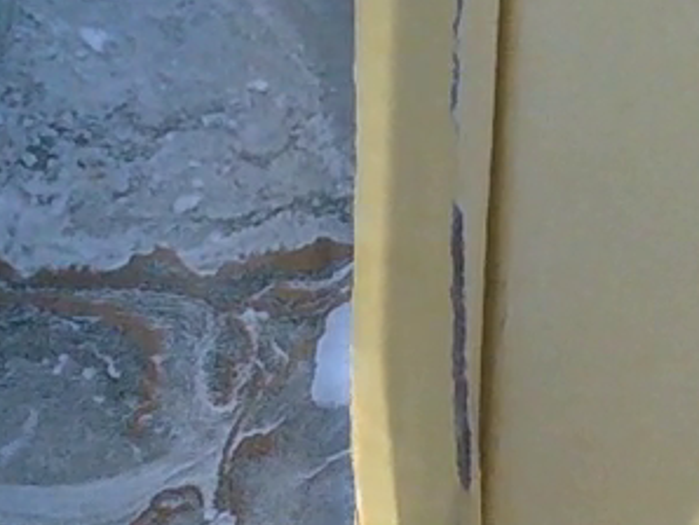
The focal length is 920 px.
depth reading for the surface at (503, 66) (cm):
10.1
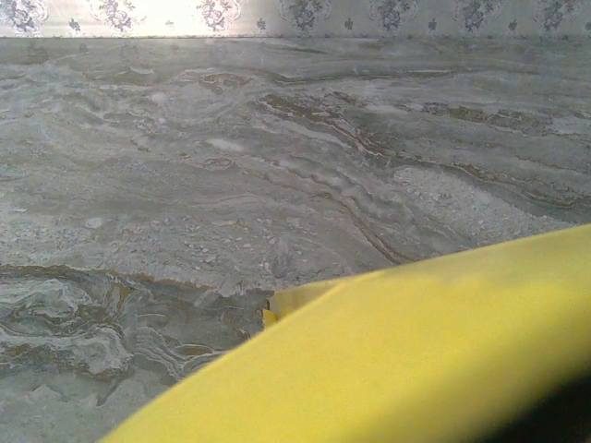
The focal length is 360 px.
depth reading for the surface at (381, 28) (cm):
48.8
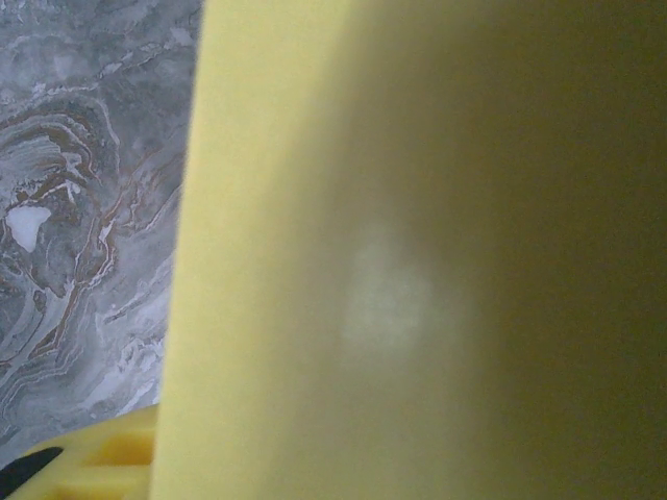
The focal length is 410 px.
depth reading for the surface at (106, 246) (cm):
17.3
